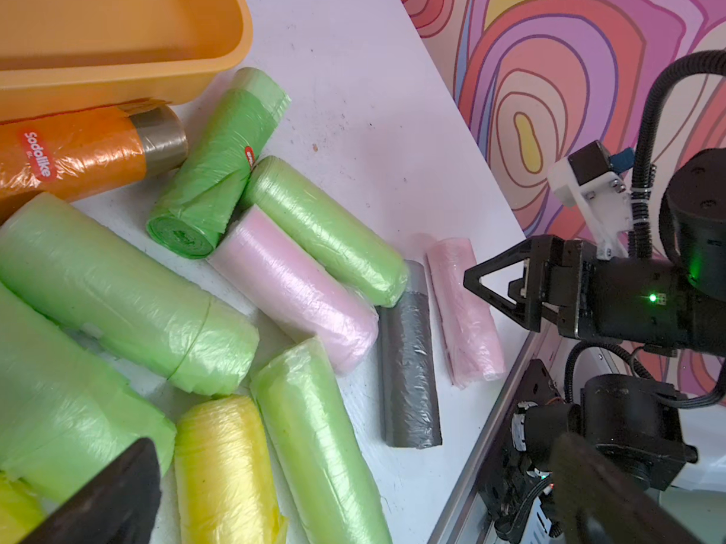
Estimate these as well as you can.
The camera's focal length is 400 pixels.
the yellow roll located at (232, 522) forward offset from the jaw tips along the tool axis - 6 cm
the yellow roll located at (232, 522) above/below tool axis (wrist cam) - down: 12 cm
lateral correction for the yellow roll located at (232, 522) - left: 6 cm
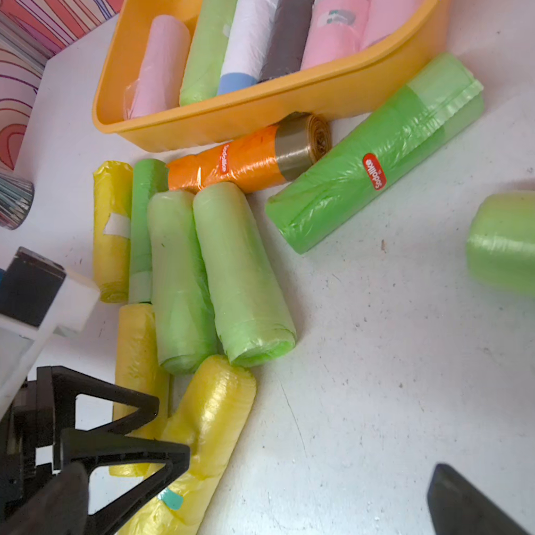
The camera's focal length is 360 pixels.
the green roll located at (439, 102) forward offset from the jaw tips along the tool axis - 18 cm
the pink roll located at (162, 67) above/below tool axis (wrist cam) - up: 11 cm
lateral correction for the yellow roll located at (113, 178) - left: 16 cm
